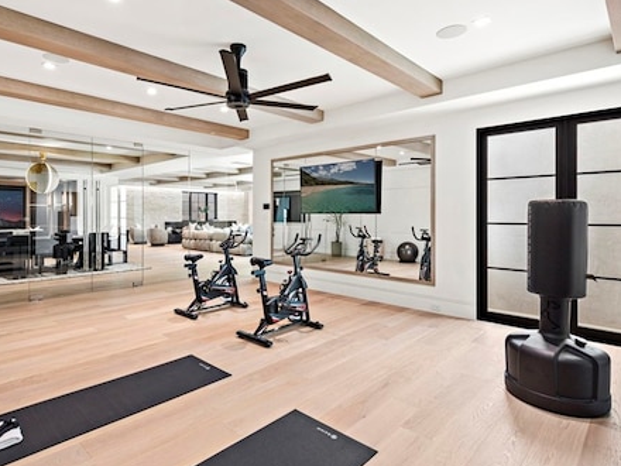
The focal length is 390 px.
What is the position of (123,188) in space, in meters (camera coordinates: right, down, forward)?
(-3.42, -0.81, 6.75)

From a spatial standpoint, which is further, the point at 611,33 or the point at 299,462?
the point at 611,33

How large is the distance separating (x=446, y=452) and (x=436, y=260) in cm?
335

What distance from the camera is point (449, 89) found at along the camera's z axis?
471 centimetres

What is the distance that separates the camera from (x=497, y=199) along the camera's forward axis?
5.13 metres

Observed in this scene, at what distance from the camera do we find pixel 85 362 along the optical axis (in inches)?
129

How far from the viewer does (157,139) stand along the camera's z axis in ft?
20.3

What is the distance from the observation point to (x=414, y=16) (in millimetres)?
3188

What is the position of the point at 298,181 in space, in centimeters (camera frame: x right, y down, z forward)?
(-26, -94, 716)

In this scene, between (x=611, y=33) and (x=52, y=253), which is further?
(x=52, y=253)

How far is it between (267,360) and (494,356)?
2087mm

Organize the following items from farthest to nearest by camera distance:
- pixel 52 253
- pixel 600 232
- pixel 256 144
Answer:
pixel 256 144 > pixel 52 253 > pixel 600 232

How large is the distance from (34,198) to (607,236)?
731 cm

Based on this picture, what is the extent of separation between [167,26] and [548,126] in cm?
417

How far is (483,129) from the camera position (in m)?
5.12

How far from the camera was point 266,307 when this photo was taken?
4207 mm

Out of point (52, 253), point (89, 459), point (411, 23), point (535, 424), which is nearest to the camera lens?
point (89, 459)

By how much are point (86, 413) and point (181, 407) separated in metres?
0.61

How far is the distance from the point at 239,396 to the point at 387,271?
3.77 meters

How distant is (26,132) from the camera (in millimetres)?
5294

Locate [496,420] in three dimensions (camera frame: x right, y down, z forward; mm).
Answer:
(1155, 1186, 2795)

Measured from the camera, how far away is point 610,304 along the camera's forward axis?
4520mm
